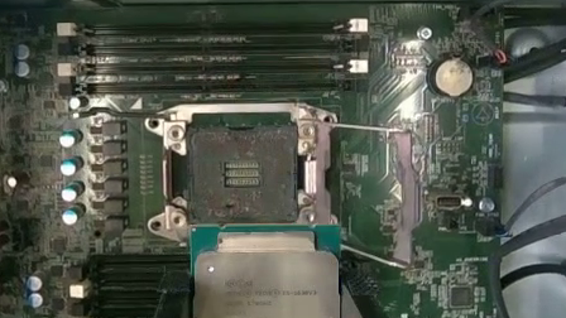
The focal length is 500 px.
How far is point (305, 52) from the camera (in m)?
0.27
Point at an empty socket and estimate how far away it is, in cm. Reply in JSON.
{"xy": [241, 167], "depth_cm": 27.1}
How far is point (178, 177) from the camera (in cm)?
27.2
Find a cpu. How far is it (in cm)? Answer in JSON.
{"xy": [268, 314], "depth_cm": 14.8}
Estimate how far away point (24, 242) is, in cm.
27.1
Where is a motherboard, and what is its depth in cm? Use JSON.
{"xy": [24, 105], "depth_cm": 27.1}
